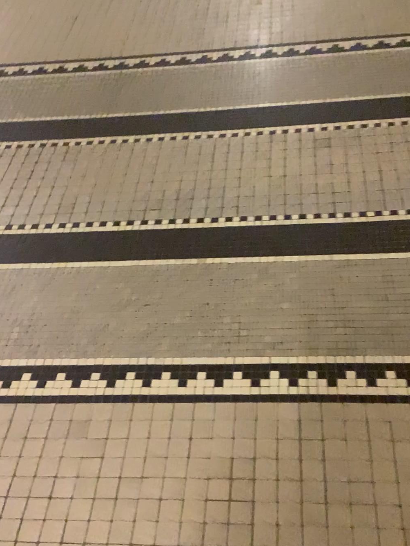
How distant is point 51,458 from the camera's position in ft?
4.35

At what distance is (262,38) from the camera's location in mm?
2537

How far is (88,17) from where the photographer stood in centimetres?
289

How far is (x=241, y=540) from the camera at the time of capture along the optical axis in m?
1.15

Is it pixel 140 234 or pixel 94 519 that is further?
pixel 140 234

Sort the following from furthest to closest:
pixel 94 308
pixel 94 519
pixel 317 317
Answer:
pixel 94 308
pixel 317 317
pixel 94 519

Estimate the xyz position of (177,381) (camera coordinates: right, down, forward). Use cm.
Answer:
(-6, 24, 142)

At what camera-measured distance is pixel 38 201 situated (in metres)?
1.96

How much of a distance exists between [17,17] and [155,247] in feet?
5.86

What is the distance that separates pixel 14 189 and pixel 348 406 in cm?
125

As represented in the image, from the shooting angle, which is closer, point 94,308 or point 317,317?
point 317,317

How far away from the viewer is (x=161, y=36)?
2663mm

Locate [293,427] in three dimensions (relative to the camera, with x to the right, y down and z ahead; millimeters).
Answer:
(178, 311, 1302)

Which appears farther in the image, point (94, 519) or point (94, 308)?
point (94, 308)

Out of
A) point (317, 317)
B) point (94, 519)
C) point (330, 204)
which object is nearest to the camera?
point (94, 519)

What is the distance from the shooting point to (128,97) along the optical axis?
2318mm

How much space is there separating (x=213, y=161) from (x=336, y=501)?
112cm

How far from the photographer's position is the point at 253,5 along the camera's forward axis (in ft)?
9.08

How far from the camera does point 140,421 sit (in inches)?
53.6

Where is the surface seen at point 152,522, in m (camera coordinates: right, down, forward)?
(-0.10, 0.46, 1.20)

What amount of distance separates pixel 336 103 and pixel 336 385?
112cm

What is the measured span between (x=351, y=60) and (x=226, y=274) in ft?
3.73

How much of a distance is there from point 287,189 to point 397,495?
3.08ft
